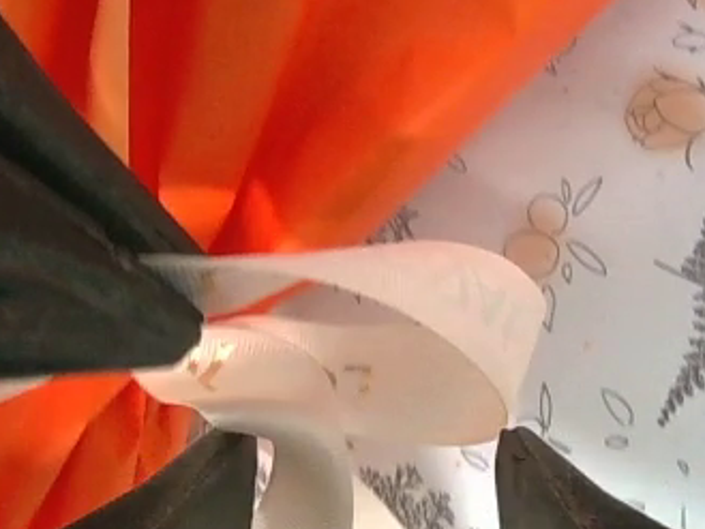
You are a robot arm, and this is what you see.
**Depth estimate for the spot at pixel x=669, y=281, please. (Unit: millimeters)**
191 mm

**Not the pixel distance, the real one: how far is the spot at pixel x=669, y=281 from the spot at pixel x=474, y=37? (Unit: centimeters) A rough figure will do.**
8 cm

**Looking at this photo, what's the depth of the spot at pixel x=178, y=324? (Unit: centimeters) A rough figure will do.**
12 cm

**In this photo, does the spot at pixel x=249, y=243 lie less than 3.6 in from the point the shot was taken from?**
no

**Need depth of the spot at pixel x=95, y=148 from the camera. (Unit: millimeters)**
104 mm

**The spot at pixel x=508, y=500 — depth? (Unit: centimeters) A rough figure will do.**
13 cm

